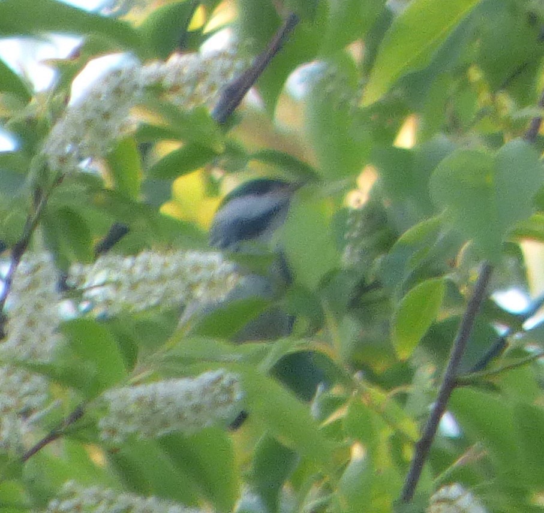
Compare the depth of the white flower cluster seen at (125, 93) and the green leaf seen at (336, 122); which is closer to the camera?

the white flower cluster

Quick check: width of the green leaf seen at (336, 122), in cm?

about 2 cm

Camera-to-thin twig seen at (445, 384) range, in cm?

about 47 cm

